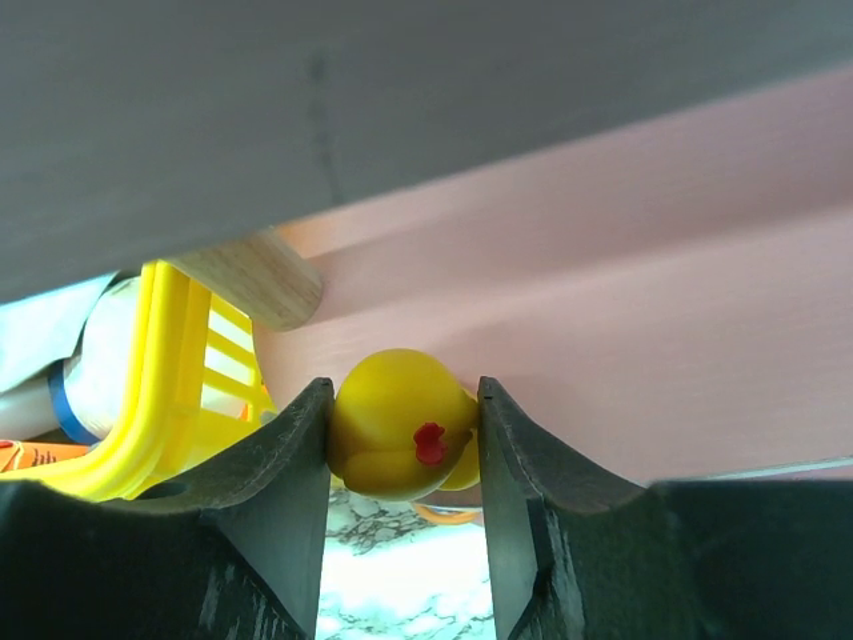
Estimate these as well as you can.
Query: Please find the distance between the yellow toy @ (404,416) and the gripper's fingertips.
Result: 3.3 cm.
